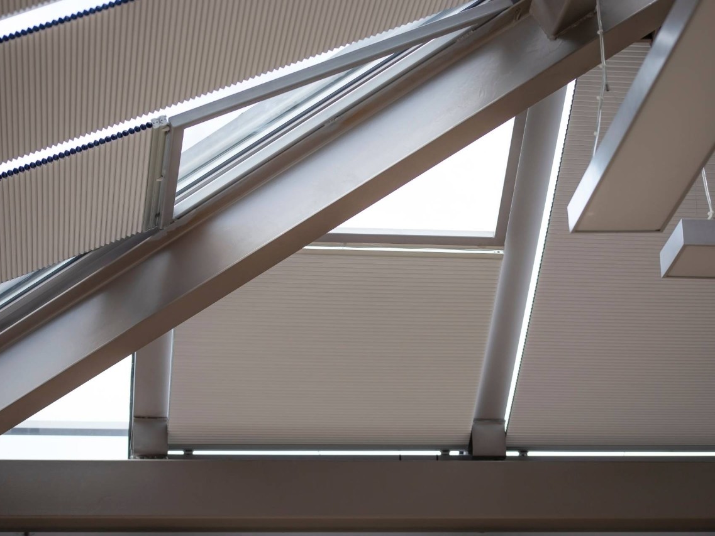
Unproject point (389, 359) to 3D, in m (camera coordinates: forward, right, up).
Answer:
(6.88, 0.28, -0.79)

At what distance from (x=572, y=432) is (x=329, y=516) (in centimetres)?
242

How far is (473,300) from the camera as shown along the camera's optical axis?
6.55 metres

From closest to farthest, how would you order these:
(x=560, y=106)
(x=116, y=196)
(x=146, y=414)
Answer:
(x=116, y=196), (x=560, y=106), (x=146, y=414)

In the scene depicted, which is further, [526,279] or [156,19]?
[526,279]

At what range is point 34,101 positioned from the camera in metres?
3.74

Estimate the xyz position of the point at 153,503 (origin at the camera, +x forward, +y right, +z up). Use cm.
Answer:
(668, -170, -197)

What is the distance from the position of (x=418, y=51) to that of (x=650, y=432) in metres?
4.67

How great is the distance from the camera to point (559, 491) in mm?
7083

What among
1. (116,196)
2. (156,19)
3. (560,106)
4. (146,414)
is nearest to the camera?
(156,19)

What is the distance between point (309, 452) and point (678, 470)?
3415 mm

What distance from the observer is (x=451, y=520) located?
22.6 ft

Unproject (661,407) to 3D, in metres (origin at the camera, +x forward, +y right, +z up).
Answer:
(7.32, 2.82, -1.29)

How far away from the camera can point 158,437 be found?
694 cm

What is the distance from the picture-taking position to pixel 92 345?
4.74 meters

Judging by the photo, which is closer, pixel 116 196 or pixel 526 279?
pixel 116 196

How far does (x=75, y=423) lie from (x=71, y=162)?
360cm

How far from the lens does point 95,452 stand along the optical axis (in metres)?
7.03

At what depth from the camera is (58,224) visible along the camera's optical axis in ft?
14.3

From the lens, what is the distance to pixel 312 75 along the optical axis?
4.18 meters

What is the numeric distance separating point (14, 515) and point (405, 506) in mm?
3210

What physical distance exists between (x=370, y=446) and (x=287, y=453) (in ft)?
2.53

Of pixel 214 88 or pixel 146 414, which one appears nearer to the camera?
pixel 214 88
